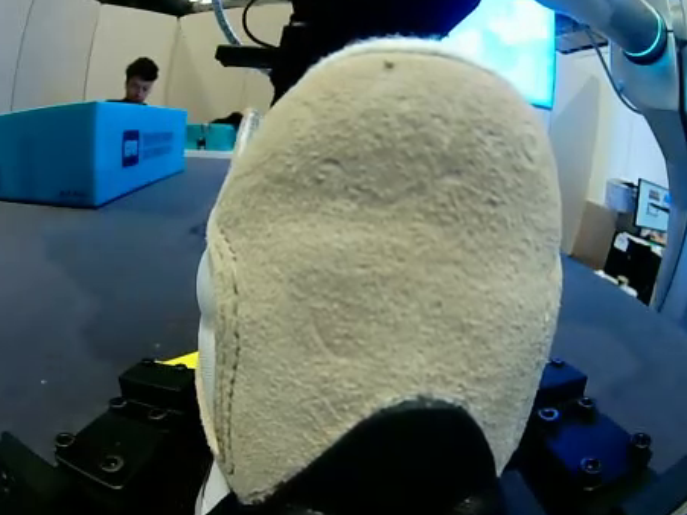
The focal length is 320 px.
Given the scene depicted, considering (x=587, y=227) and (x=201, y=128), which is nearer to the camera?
(x=201, y=128)

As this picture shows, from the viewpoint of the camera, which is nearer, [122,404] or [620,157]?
[122,404]

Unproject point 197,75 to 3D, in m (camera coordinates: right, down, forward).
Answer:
(-1.224, -1.449, 2.132)

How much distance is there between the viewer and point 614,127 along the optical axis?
1.94 metres

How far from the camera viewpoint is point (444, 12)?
0.08 meters

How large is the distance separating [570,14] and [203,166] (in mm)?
853

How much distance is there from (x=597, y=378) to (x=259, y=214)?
210mm

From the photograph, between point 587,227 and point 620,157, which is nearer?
point 620,157

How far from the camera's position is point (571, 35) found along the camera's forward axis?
2.09 meters

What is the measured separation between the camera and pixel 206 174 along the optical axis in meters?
0.64

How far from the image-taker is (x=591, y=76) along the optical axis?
195.5cm

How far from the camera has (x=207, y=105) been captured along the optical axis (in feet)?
7.19

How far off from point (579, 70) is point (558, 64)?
0.26 metres

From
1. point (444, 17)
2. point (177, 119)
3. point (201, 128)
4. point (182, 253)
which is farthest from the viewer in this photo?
point (201, 128)

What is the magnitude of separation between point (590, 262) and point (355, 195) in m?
3.17

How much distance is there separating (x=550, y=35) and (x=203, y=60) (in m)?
2.49

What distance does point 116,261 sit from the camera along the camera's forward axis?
8.64 inches

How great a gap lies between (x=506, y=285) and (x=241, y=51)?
0.477ft

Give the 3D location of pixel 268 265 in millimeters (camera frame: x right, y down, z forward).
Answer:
(-12, 1, 50)

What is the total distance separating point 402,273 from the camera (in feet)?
0.15

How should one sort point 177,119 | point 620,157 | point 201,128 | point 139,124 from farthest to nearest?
point 620,157
point 201,128
point 177,119
point 139,124

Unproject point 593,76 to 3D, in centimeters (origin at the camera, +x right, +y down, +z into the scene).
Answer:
(232.5, -160.0, 195.1)

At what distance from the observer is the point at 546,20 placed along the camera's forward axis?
1.06m
